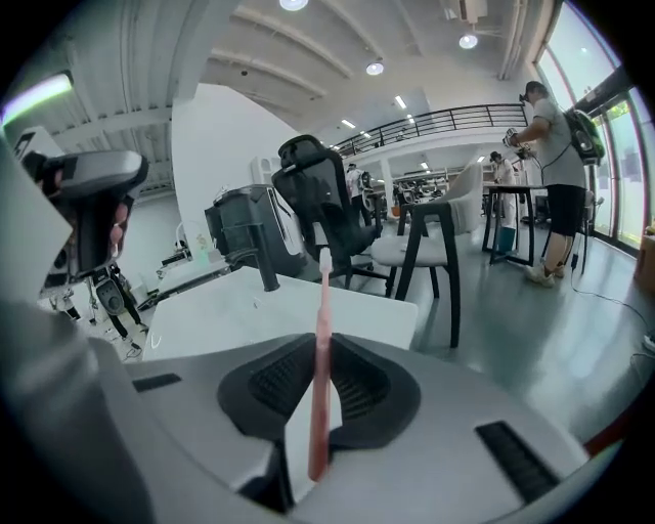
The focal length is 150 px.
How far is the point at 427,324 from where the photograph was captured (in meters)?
0.720

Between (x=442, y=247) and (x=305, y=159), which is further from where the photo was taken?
(x=305, y=159)

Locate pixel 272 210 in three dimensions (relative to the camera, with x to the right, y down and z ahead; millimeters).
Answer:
(-531, -478, 1441)

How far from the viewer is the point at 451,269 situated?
1.466 feet

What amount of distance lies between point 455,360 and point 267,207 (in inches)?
67.72

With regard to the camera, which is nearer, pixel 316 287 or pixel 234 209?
pixel 316 287

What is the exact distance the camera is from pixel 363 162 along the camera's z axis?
16.080ft

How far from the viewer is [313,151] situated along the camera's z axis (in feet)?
2.274

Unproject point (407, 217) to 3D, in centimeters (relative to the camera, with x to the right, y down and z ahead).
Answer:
(49.6, -25.3, 86.8)

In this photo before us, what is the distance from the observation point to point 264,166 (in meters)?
2.342

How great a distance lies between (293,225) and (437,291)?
1498mm

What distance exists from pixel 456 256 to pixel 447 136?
537.5 cm

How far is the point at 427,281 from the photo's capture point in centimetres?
111.6

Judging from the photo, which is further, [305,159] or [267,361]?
[305,159]

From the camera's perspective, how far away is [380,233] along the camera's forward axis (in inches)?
42.09

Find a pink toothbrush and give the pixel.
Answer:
[324,308]

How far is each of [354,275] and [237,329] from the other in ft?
4.403

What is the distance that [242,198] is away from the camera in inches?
48.31
